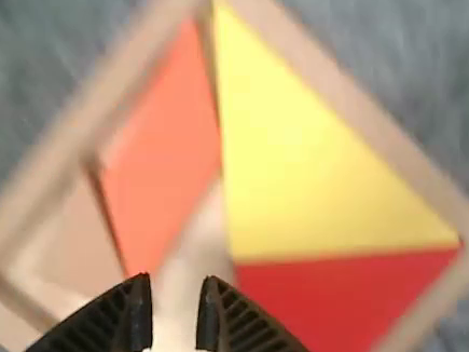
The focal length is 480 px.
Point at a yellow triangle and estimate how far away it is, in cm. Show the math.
Location: (308, 191)
Opposite edges: (229, 229), (339, 118)
Span in pixels = √((339 - 229)² + (229 - 118)²) = 156 px
Actual span ≈ 4.4 cm
Distance from the camera = focal length × actual span / span in pixels = 480 × 4.4 / 156 = 13.5 cm
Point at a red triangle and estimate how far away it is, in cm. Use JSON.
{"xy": [340, 302], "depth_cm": 14.6}
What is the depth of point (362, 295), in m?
0.15
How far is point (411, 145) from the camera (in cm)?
14.1
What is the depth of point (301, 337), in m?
0.15
